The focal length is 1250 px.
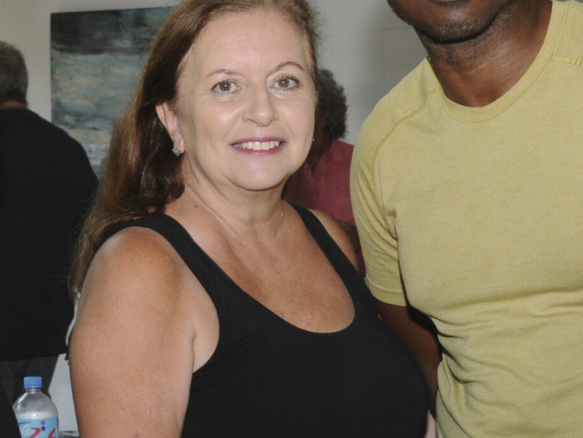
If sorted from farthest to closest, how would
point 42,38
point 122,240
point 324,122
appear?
point 42,38
point 324,122
point 122,240

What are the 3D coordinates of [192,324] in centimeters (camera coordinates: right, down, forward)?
(-12, 13, 152)

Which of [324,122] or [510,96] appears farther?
[324,122]

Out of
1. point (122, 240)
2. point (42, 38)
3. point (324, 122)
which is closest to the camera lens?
point (122, 240)

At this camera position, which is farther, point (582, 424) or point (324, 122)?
point (324, 122)

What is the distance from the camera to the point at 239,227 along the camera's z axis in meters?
1.70

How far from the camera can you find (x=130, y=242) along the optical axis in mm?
1554

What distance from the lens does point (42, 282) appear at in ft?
15.2

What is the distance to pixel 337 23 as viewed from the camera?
654cm

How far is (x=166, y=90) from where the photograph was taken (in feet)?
5.63

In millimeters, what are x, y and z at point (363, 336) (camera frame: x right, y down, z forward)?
(96, 157, 1679)

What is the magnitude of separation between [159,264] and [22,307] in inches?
126

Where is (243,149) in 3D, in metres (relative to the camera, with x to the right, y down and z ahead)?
(-0.06, -0.09, 1.65)

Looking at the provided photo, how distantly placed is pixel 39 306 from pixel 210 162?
3.11 metres

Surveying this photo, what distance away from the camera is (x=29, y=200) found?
4.61 meters

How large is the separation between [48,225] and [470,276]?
3210 mm

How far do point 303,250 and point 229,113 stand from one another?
244 millimetres

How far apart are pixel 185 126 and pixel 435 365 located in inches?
21.7

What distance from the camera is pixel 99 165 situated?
713 cm

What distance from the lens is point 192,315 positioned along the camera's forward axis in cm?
152

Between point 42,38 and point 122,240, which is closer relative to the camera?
point 122,240

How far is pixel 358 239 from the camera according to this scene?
208cm

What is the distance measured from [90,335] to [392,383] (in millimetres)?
418
